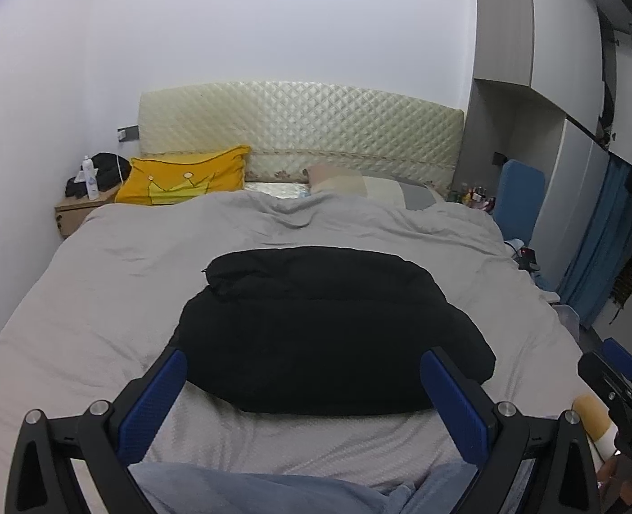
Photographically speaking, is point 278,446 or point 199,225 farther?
point 199,225

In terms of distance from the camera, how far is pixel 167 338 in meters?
0.48

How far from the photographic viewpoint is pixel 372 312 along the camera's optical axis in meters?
0.41

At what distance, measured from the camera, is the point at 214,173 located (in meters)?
1.12

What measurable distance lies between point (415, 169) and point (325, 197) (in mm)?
702

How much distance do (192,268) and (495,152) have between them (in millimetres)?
1749

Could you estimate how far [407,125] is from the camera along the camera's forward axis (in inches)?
49.61

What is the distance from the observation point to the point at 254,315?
0.40 metres

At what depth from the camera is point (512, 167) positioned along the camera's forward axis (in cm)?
100.0

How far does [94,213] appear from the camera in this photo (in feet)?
2.85

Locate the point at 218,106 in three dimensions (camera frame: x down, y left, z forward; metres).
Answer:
(-0.728, 0.456, 1.139)

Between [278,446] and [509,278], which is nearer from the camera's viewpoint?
[278,446]

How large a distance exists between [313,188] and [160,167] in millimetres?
732

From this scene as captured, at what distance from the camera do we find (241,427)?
0.37 meters

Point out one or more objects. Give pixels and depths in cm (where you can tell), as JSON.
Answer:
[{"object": "black garment", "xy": [324, 329], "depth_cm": 38.7}, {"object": "nightstand", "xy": [81, 207], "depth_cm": 97.8}, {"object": "grey bed cover", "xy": [81, 315], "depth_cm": 48.3}, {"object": "wardrobe", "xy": [576, 153]}, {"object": "quilted headboard", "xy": [301, 126], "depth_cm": 124.6}, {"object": "blue-grey cloth", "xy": [288, 509]}]

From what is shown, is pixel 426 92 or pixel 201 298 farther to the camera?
pixel 426 92

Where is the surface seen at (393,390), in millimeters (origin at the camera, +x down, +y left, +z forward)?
(199, -119, 371)

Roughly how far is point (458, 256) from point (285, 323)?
721 mm
